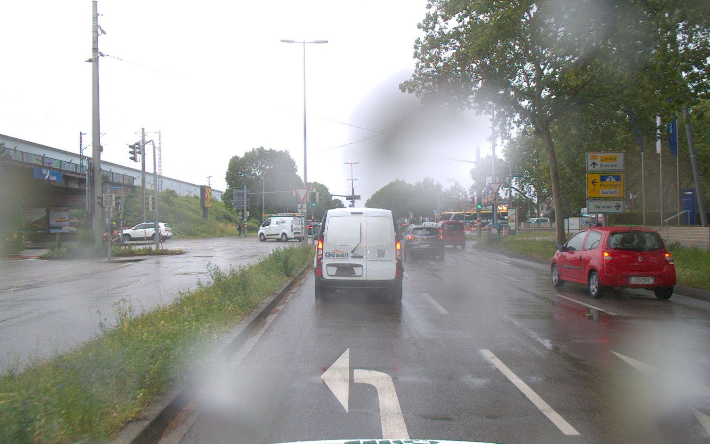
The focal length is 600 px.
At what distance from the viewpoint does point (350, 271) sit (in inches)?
435

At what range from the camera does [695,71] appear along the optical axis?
19053 mm

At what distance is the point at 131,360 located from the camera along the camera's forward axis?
4936 mm

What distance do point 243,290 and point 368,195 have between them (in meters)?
2.85

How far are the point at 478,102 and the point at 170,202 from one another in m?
52.4

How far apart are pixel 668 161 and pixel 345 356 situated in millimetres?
54343

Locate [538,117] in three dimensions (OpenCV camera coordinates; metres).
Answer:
(7.92, -4.31, 26.65)

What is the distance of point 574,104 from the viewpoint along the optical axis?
27731mm

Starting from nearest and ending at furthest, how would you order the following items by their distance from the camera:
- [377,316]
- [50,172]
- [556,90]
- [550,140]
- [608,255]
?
[377,316], [608,255], [556,90], [550,140], [50,172]

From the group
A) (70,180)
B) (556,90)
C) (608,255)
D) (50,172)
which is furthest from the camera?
(70,180)

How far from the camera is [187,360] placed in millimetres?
5576

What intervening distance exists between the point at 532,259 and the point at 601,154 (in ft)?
15.6

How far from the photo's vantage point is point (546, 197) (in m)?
23.8

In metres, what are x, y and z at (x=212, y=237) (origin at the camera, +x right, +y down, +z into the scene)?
(-18.14, 2.21, 72.78)

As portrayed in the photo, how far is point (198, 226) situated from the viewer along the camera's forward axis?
74.2 metres

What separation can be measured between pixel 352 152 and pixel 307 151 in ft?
63.4

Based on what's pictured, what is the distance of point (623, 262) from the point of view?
39.3 ft

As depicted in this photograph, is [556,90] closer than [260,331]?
No

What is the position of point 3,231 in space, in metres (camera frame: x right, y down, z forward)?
(-19.51, 0.69, 32.60)

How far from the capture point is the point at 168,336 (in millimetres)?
5948

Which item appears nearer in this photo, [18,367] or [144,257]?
[18,367]

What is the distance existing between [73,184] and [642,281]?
5946 centimetres

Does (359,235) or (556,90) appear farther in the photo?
(556,90)
